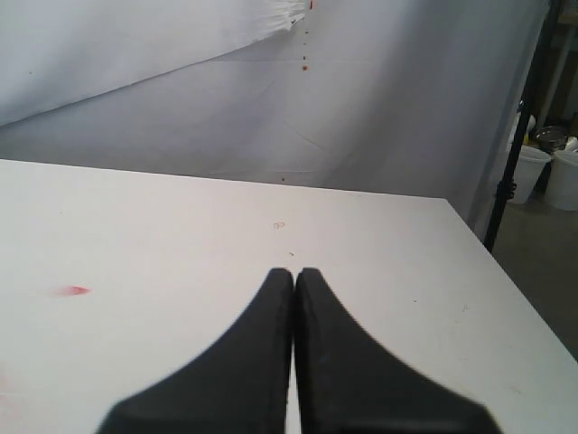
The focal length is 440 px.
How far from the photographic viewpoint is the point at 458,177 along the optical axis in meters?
1.041

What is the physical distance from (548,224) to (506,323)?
2.234 m

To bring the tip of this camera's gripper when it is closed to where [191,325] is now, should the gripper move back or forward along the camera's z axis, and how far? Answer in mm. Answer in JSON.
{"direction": "forward", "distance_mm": 286}

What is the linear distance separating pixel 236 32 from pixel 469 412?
88.6cm

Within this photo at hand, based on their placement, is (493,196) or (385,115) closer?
(385,115)

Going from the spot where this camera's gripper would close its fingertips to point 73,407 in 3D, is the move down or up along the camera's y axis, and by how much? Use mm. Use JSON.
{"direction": "down", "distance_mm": 114}

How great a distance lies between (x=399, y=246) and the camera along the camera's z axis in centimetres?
57.7

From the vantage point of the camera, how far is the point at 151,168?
0.982 meters

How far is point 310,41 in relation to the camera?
89.3cm

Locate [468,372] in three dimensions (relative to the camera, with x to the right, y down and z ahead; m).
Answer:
(0.158, 0.152, 0.393)

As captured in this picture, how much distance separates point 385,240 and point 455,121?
1.678 feet

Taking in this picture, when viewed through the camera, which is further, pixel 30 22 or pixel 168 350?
pixel 30 22

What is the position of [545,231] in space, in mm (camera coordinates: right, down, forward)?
(1309, 167, 2292)

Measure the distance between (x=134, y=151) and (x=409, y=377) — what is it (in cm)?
97.0

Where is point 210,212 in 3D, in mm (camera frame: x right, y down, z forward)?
(-104, 18, 597)

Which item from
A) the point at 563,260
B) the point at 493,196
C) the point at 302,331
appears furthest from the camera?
the point at 563,260

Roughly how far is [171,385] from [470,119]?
1025mm

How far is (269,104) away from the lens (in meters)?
0.936

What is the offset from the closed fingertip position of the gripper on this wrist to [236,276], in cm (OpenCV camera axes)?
(-5.8, 4.9, 35.8)

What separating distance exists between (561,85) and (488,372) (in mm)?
3210

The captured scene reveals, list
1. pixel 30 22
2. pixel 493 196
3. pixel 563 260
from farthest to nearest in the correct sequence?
pixel 563 260 > pixel 493 196 > pixel 30 22

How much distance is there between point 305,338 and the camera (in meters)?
0.088

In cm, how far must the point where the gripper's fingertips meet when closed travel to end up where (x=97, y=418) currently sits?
26.6

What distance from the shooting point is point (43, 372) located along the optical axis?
1.126 feet

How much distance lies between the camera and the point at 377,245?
57.0cm

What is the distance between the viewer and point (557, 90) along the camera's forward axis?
3020 millimetres

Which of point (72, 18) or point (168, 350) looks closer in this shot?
point (168, 350)
